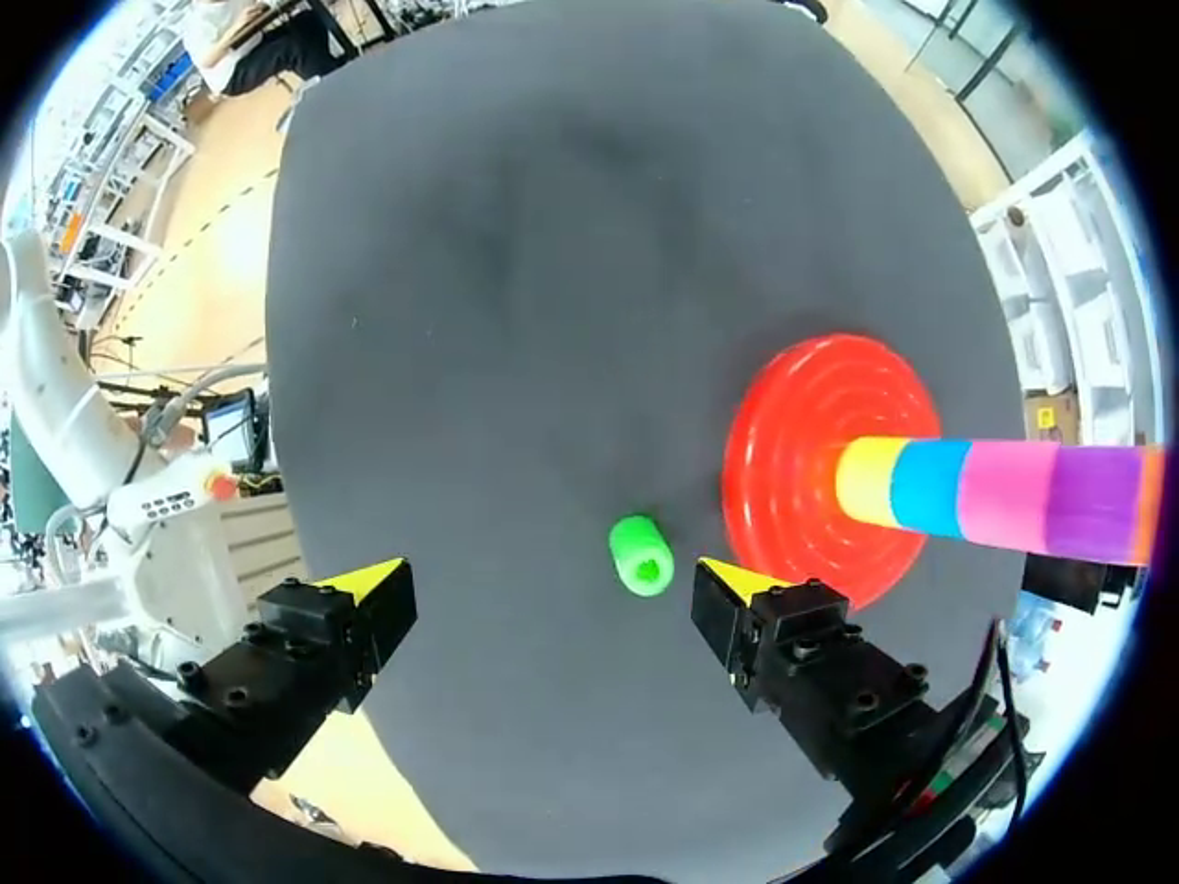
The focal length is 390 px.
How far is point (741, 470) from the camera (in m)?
0.184
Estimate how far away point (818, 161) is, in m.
0.199
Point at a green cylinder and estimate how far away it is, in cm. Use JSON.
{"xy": [643, 555], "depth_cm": 15.1}
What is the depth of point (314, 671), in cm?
5.1
